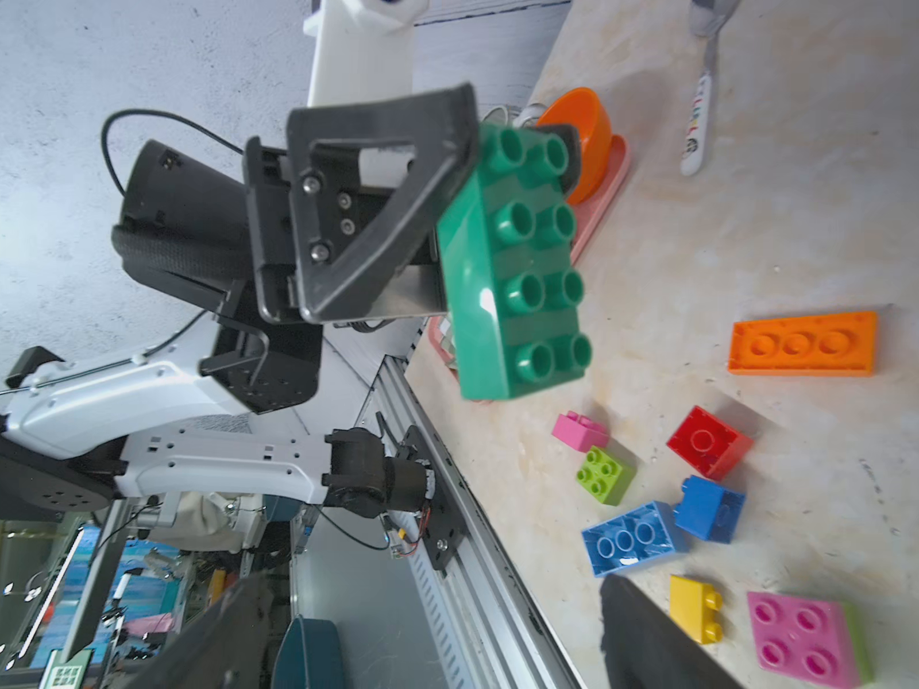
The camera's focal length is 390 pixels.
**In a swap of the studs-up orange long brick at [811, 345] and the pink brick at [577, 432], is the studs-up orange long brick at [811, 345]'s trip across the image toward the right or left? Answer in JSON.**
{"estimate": "left"}

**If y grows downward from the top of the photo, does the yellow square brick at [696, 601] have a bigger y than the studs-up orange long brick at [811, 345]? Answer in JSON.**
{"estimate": "yes"}

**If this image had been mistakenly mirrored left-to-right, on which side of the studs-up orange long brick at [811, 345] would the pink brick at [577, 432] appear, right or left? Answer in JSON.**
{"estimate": "right"}

